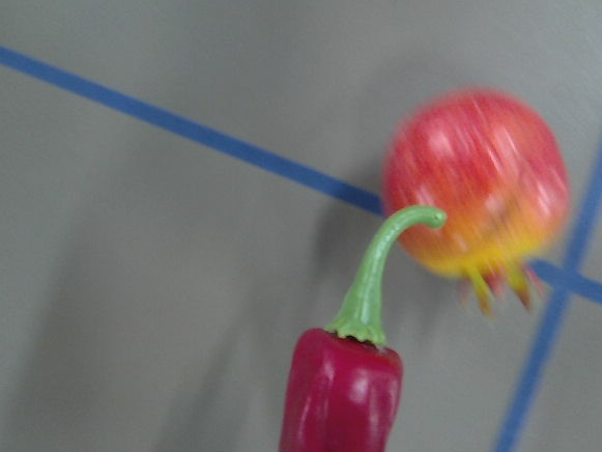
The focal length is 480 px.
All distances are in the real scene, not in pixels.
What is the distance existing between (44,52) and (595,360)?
34.2cm

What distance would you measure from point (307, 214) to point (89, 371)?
14.9 cm

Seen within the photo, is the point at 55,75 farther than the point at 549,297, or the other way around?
the point at 55,75

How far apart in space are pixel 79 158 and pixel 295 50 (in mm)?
135

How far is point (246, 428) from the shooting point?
254 millimetres

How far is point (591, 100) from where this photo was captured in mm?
251

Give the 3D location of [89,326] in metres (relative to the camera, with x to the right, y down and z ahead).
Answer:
(-0.118, 0.056, 0.264)

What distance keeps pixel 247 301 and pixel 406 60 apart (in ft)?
0.51

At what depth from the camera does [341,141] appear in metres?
0.26

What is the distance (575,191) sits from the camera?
249 mm

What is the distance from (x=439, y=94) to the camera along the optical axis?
0.843 feet

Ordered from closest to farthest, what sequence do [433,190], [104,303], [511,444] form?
[433,190]
[511,444]
[104,303]

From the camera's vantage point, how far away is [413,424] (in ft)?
0.81

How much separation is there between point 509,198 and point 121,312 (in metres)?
0.20

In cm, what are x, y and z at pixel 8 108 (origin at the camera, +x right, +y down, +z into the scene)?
(-16.9, -6.8, 27.5)

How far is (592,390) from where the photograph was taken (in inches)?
9.54

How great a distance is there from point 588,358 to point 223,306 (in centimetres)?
18.9

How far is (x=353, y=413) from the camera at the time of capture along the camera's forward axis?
12.1cm

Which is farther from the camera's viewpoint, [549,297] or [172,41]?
[172,41]

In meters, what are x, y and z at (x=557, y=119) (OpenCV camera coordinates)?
(0.132, -0.055, 0.252)

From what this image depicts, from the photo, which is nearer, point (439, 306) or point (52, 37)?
point (439, 306)

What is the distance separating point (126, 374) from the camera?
0.26 m

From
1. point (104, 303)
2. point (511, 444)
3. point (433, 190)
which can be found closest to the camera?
point (433, 190)
